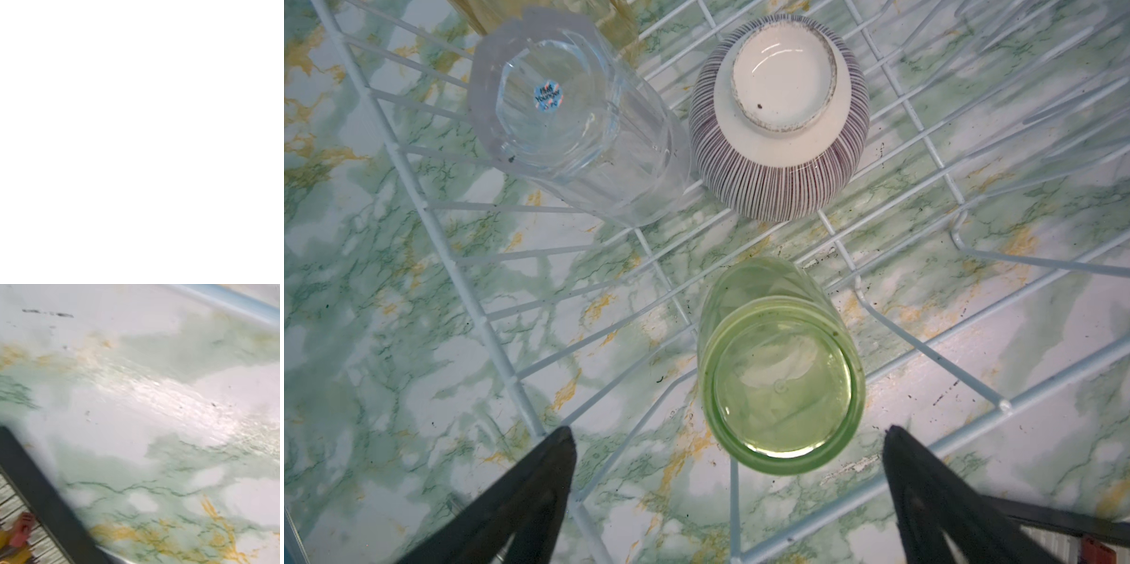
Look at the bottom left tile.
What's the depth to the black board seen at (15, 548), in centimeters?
25.8 cm or so.
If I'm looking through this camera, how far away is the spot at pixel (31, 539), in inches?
About 10.2 in.
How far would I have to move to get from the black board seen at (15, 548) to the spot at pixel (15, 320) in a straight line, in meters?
My estimate is 0.118 m.
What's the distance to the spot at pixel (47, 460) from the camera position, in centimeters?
That's 26.2 cm.
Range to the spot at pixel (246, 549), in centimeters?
22.4 cm from the camera.
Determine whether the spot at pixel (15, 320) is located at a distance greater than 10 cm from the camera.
Yes
